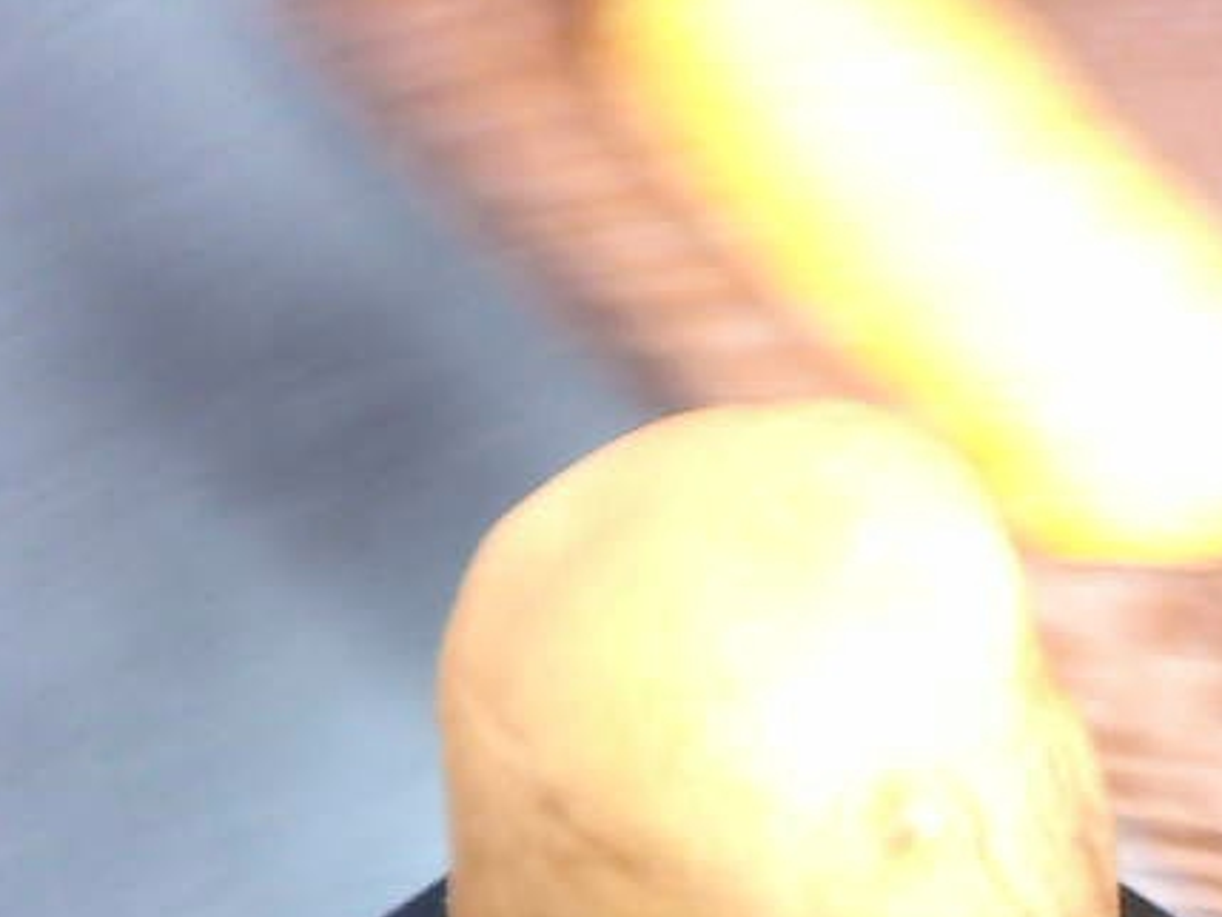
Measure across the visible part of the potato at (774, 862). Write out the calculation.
Physical span ≈ 5.1 cm
Edges: (450, 873), (1110, 852)
Span in pixels = √((1110 − 450)² + (873 − 852)²) = 660 px
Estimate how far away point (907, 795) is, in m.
0.09
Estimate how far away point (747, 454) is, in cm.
9.6
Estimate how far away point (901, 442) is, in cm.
9.9
